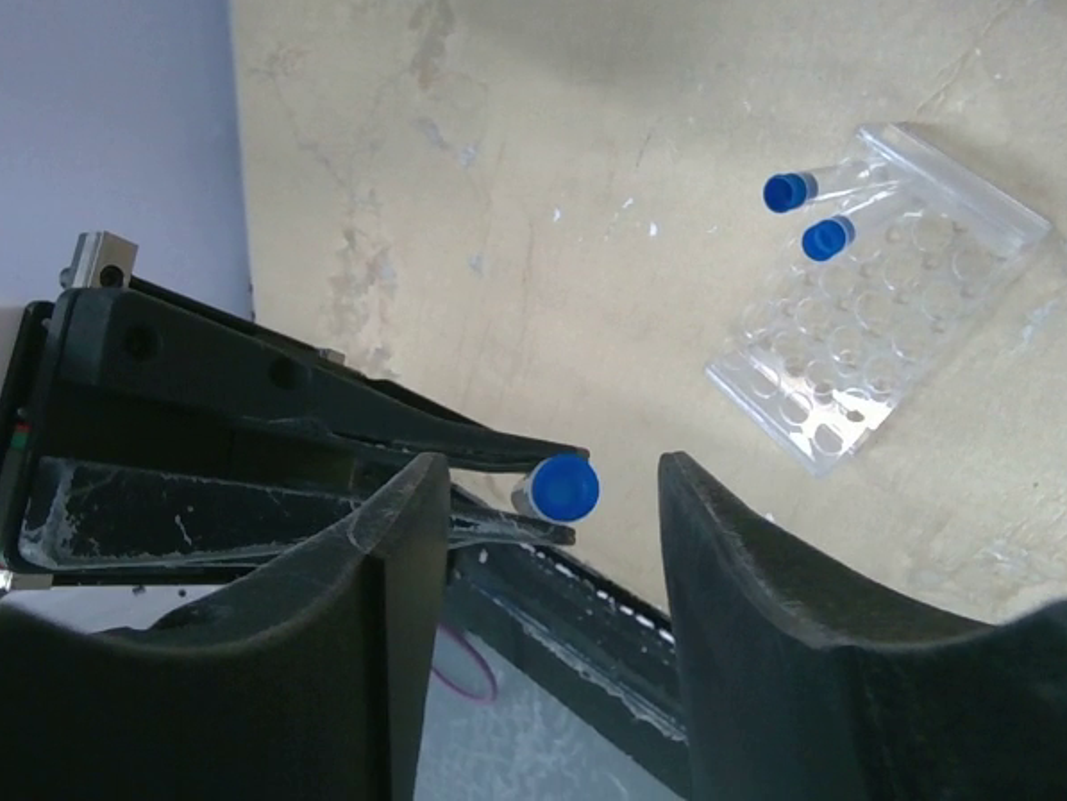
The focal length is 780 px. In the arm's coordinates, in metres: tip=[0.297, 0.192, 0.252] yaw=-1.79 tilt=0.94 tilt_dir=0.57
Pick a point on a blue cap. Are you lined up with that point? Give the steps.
Blue cap: pixel (565, 483)
Spot straight below the gripper: (969, 301)
Offset right in the image ≈ 0.000 m
Offset up in the image ≈ -0.006 m
Image right, in the arm's axes = (cos(yaw), sin(yaw)) = (cos(-1.79), sin(-1.79)) = (-0.217, -0.976)
Image up, in the arm's axes = (-sin(yaw), cos(yaw)) = (0.976, -0.217)
Move = offset right × image right + offset up × image up = 0.000 × (-0.217, -0.976) + (-0.006) × (0.976, -0.217) = (-0.006, 0.001) m
New position = tip + move = (0.297, 0.192) + (-0.006, 0.001) = (0.291, 0.193) m
Distance to move = √((-0.006)² + 0.001²) = 0.006 m
Lined up (within 0.02 m)? 0.006 < 0.02, so yes
